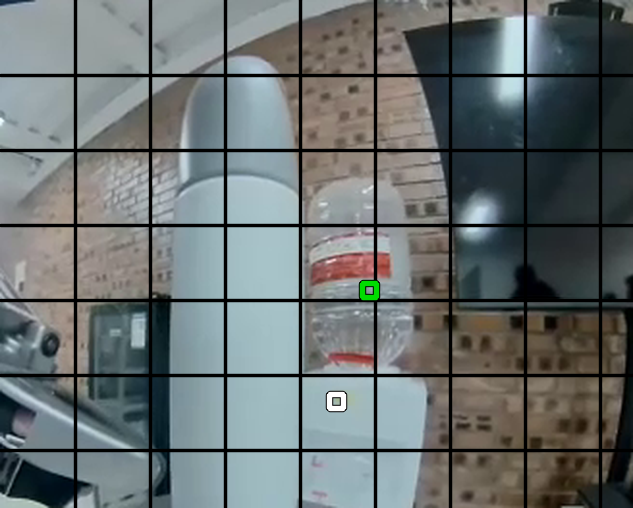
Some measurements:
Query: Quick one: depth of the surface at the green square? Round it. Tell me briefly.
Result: That's 67 cm.
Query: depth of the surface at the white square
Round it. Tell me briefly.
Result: Depth: 57 cm.
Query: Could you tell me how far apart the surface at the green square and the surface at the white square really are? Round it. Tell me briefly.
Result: My estimate is 25 cm.
